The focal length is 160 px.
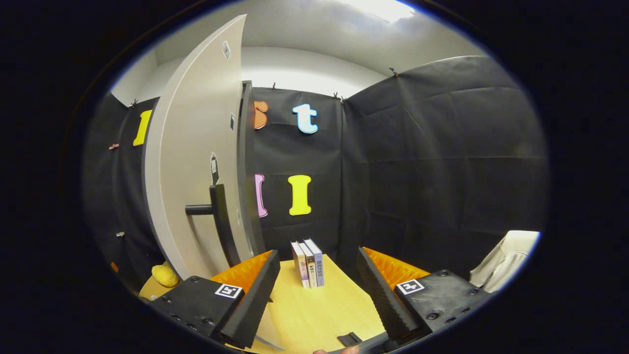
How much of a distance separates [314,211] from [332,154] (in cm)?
58.8

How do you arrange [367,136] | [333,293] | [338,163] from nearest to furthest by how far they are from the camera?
[333,293] → [367,136] → [338,163]

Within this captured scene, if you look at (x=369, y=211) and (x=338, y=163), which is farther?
(x=338, y=163)

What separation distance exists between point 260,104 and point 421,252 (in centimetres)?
163.4

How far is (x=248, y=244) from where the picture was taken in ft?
1.416

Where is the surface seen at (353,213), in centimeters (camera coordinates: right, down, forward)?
(31.6, 30.9, 127.8)

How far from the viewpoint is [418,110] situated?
0.691 metres

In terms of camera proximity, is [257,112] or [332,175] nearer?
[257,112]

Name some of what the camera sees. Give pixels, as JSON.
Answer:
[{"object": "pale cloth", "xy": [506, 255]}]

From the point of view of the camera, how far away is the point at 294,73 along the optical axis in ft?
4.153

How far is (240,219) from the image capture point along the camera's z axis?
40.2 centimetres

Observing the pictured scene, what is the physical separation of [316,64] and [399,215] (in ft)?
6.404

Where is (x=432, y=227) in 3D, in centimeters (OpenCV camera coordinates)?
(63.5, 28.6, 64.9)

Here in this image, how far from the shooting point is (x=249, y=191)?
47.8cm

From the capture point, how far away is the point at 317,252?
2.032 feet

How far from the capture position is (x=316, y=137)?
51.87 inches

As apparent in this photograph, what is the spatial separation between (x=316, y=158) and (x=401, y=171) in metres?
0.704

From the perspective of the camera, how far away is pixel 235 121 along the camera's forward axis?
0.392 metres
